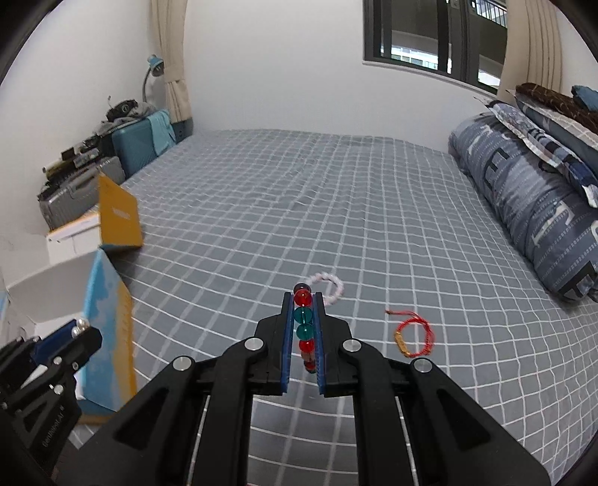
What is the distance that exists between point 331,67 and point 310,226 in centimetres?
83.1

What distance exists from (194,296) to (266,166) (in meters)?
0.613

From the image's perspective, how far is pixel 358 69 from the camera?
0.801 m

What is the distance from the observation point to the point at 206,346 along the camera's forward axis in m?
0.275

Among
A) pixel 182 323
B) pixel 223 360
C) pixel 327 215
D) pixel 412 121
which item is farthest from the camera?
pixel 412 121

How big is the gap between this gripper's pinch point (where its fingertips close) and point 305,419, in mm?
180

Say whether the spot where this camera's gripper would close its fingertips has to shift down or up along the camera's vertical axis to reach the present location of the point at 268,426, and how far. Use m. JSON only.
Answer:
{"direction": "down", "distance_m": 0.169}

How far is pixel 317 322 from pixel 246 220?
1.565 ft

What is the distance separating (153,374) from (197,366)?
271mm

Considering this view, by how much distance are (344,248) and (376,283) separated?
109mm

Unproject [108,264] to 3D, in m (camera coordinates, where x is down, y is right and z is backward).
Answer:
(0.032, -0.302, -0.257)

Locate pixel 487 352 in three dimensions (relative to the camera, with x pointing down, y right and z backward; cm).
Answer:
(17.0, 28.5, -24.5)

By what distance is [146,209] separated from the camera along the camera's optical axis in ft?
1.934

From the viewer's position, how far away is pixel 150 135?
2.890ft

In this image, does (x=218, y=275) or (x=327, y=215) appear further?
(x=327, y=215)

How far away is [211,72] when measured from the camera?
91.2 cm

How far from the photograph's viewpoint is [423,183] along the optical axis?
2.383 feet

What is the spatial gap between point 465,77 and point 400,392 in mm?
1317

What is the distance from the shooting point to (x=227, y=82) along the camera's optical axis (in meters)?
0.943

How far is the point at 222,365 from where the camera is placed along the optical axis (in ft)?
0.215

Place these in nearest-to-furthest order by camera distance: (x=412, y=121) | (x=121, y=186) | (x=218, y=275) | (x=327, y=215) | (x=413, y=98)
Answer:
(x=218, y=275)
(x=327, y=215)
(x=121, y=186)
(x=413, y=98)
(x=412, y=121)

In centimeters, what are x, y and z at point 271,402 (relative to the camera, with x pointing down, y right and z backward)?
(18.6, -3.9, -22.1)

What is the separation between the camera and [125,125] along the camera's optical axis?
0.756 metres

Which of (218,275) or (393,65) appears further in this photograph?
(393,65)

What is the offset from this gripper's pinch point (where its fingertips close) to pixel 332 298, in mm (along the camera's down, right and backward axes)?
(48, 42, -221)

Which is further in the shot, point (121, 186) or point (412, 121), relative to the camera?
point (412, 121)

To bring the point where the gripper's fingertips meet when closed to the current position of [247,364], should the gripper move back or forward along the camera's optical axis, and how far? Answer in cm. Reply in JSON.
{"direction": "back", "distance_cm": 6.0}
